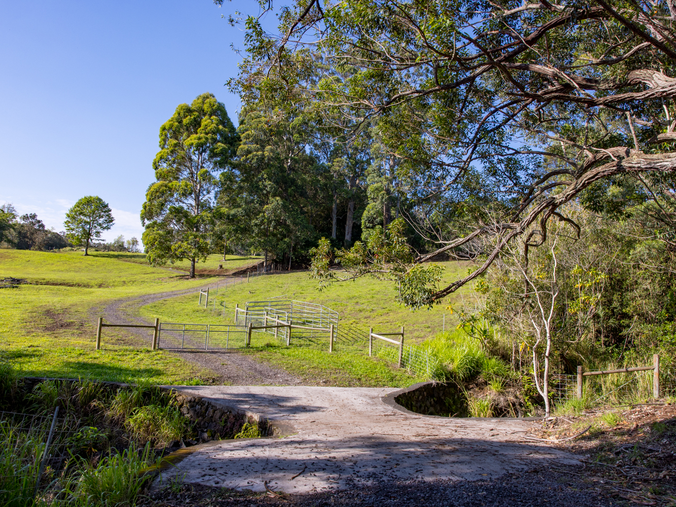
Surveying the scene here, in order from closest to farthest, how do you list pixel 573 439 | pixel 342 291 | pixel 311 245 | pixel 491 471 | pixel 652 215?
pixel 491 471 → pixel 573 439 → pixel 652 215 → pixel 342 291 → pixel 311 245

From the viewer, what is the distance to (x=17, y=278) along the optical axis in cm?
3169

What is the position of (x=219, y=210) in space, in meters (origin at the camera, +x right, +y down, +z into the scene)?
(-10.04, -3.65, 36.22)

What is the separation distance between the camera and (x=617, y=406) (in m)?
7.05

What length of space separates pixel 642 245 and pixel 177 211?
3223cm

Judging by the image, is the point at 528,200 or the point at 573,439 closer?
the point at 573,439

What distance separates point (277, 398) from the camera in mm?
8895

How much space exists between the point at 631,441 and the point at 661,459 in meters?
0.69

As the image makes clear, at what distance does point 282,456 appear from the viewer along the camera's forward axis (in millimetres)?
4807

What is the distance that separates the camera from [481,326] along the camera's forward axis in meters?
13.2

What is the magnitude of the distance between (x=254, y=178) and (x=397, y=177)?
2931 centimetres

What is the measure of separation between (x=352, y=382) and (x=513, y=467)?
23.7 ft

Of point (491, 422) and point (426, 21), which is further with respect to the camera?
point (491, 422)

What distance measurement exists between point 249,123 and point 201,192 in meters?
7.79

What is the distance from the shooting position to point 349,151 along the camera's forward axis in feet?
142

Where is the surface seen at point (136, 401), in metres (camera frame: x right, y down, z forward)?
(-3.75, 2.75, 7.95)

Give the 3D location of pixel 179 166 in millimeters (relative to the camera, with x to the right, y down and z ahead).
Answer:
(-13948, -7693, 37494)

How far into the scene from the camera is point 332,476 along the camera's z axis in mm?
4177

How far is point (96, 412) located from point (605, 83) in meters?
10.2

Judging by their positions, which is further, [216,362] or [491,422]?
[216,362]

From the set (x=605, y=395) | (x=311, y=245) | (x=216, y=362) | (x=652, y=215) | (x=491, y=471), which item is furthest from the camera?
(x=311, y=245)

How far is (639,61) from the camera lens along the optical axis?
7.90 metres

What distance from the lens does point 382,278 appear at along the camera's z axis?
330 inches
